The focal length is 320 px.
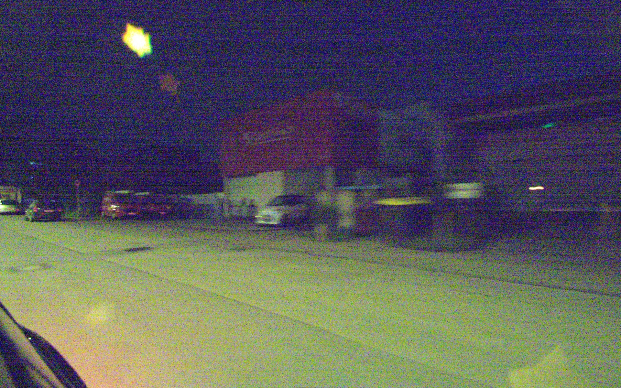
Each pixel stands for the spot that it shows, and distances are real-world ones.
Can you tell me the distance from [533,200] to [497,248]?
10203mm

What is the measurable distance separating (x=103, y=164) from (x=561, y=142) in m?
51.8

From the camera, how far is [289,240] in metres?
10.7

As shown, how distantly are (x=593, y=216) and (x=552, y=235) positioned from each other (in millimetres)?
5046

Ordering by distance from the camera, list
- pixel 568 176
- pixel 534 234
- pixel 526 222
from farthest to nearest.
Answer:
1. pixel 568 176
2. pixel 526 222
3. pixel 534 234

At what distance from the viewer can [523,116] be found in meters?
14.7

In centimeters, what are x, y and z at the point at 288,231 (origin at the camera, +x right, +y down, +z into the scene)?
(-73, 159, 1384)

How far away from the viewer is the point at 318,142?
708 inches

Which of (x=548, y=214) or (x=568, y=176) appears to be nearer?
(x=548, y=214)

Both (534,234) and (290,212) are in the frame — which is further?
(290,212)

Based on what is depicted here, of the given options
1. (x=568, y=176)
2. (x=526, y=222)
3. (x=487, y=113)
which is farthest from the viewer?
(x=568, y=176)

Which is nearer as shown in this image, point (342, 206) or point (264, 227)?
point (342, 206)

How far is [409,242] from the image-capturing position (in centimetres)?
893

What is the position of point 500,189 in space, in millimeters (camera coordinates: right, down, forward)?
(5852, -86, 9684)

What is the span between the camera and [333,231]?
35.6 ft

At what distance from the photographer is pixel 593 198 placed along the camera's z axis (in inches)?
585

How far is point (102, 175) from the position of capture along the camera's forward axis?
152ft

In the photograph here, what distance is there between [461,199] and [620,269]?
4568mm

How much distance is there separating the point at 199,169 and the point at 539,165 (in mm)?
52250

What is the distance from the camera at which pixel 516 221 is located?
41.0ft

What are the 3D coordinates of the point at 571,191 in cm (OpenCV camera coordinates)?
(1269, -5, 1537)

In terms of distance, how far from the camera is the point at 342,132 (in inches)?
722

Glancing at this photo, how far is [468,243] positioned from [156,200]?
27.6 metres
